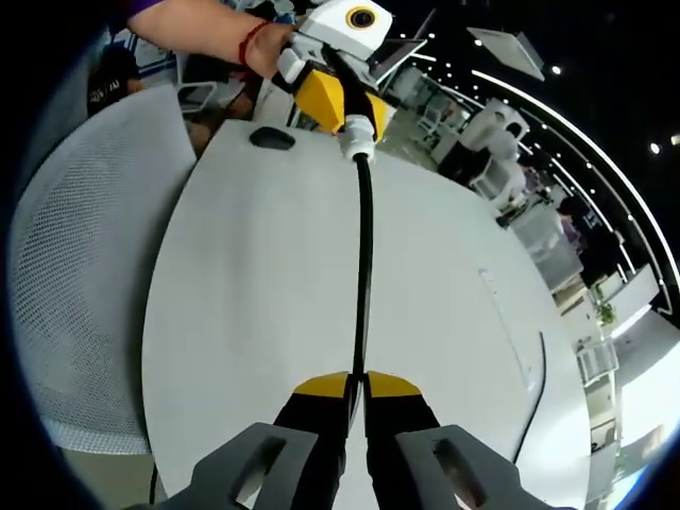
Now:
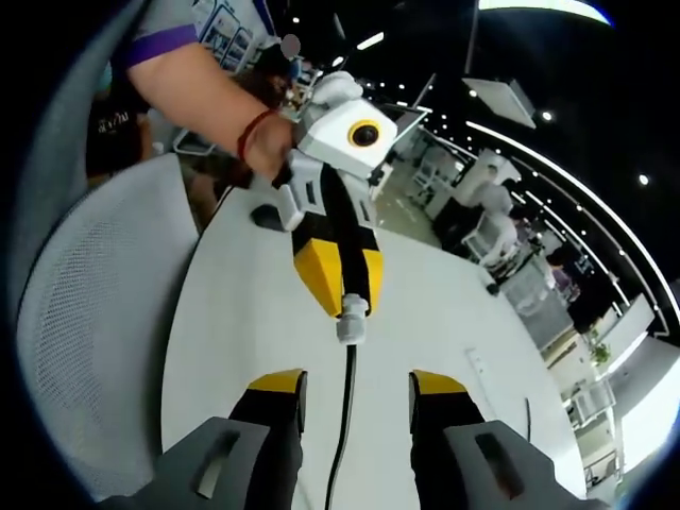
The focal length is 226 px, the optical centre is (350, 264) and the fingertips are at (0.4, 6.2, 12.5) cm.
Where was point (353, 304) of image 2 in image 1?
[357, 119]
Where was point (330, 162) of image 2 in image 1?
[330, 42]
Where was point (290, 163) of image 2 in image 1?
[292, 39]
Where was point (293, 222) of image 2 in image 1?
[295, 69]
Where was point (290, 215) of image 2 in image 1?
[292, 63]
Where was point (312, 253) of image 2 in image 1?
[314, 79]
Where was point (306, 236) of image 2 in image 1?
[308, 70]
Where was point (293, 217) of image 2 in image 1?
[295, 64]
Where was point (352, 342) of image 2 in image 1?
[361, 149]
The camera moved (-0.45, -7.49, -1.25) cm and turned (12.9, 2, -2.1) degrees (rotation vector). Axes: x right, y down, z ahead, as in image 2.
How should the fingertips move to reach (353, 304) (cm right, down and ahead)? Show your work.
In image 1: (357, 119)
Lens distortion: too large to triangulate
Depth by eye ~ 13.4 cm
Right of the camera = (x - centre x) * depth / focal length = (353 - 350) * 13.4 / 226 = 0.2 cm
Down from the camera = (y - centre y) * depth / focal length = (304 - 264) * 13.4 / 226 = 2.4 cm
From the fingertips = (right, down, depth) - fingertips = (0.2, 2.4, 13.4) - (0.4, 6.2, 12.5) = (-0.2, -3.8, 0.9) cm
Between the fingers? no
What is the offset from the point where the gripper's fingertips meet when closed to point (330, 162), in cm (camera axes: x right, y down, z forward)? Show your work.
In image 1: (330, 42)
Lens distortion: too large to triangulate
Depth by eye ~ 17.8 cm
Right of the camera ~ -1.7 cm
Down from the camera ~ -8.8 cm
From the fingertips = (right, down, depth) - fingertips = (-1.7, -8.8, 17.8) - (0.4, 6.2, 12.5) = (-2.1, -15.0, 5.3) cm
Between the fingers? no
